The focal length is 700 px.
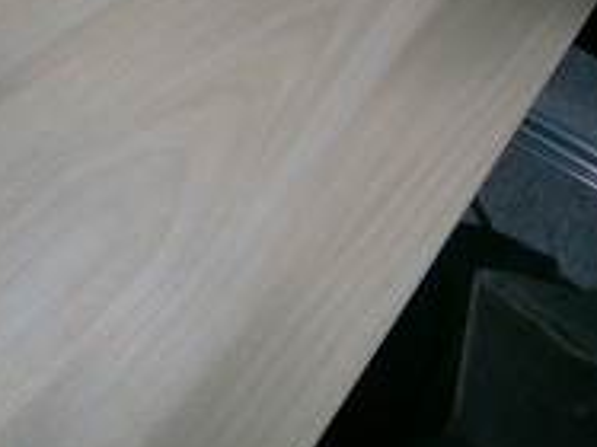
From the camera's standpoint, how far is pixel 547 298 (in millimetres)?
89

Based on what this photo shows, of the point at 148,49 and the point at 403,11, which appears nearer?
the point at 148,49

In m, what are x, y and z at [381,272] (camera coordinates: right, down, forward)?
(0.018, 0.011, 0.166)

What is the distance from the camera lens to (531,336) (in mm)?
85

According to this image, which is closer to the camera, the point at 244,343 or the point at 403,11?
the point at 244,343

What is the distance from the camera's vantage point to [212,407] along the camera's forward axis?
133 mm

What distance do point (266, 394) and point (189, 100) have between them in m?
0.08

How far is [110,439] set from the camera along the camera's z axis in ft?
0.40

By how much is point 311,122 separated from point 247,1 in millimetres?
48

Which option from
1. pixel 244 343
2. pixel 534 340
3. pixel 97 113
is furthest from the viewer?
pixel 97 113

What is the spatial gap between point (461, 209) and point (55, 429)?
0.11 meters

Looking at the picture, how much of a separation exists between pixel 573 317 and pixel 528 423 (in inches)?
0.51

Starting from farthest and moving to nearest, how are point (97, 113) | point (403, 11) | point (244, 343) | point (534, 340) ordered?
1. point (403, 11)
2. point (97, 113)
3. point (244, 343)
4. point (534, 340)

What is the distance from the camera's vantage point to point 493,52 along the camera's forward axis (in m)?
0.23

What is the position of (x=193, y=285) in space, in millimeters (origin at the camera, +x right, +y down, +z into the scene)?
(-23, 13, 147)

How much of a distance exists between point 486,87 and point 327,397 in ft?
0.38

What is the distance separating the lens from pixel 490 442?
0.304 feet

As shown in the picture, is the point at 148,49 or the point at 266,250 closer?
the point at 266,250

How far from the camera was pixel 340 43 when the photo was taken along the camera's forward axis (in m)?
0.21

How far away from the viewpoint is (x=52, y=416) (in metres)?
0.12

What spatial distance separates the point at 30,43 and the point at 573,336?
148mm

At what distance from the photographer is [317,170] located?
178mm

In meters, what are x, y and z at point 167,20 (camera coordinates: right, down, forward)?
(-0.037, -0.057, 0.194)
